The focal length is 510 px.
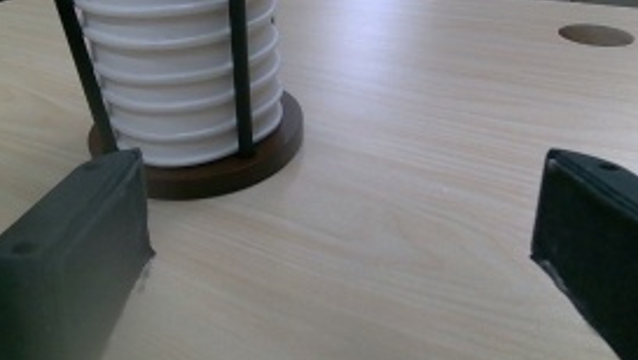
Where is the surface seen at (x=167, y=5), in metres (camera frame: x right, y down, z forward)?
(-0.056, -0.064, 0.180)

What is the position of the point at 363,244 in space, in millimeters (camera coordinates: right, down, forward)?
(16, 24, 195)

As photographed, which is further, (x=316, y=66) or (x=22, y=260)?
(x=316, y=66)

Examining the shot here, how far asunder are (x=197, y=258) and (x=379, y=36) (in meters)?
0.26

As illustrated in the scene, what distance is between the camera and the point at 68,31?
0.646 feet

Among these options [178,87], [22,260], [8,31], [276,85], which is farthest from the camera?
[8,31]

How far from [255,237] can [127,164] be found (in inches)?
4.38

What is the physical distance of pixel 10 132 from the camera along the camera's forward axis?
0.27 metres

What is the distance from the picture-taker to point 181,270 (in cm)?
18.5

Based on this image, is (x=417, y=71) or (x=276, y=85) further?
(x=417, y=71)

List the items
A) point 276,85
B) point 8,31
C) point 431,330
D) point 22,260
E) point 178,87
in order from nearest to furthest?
1. point 22,260
2. point 431,330
3. point 178,87
4. point 276,85
5. point 8,31

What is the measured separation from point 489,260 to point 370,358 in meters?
0.06

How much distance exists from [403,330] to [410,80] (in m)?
0.19

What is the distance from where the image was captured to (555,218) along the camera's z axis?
0.322 feet

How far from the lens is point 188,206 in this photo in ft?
0.70

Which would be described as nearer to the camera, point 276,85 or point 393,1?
point 276,85

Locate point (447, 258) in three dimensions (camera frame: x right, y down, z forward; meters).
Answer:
(0.046, 0.028, 0.188)

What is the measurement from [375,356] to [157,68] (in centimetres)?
13.0

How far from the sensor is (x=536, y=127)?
26.4cm

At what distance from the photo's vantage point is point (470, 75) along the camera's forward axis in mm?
319

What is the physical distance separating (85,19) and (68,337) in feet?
0.54

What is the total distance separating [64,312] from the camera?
0.07m

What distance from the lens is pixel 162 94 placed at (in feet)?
0.66
